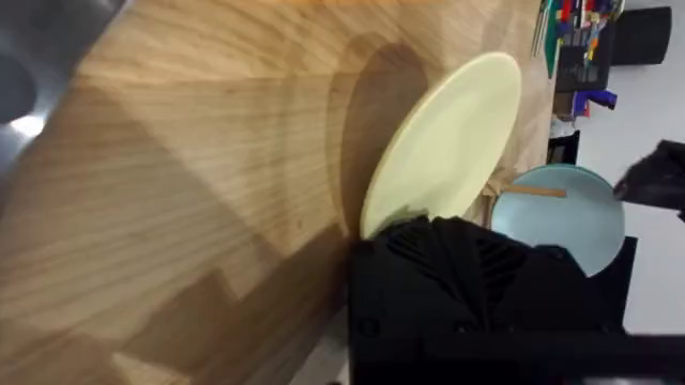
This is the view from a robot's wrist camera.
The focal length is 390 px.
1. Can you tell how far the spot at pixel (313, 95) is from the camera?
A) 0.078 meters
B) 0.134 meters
B
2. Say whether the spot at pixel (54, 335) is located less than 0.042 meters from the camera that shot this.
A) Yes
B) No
B
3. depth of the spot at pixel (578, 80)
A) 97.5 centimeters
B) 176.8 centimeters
B
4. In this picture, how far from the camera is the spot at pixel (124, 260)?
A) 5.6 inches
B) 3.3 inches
B
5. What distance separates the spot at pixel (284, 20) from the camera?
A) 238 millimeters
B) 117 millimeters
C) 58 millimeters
B
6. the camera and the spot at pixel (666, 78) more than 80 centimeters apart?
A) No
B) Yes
B
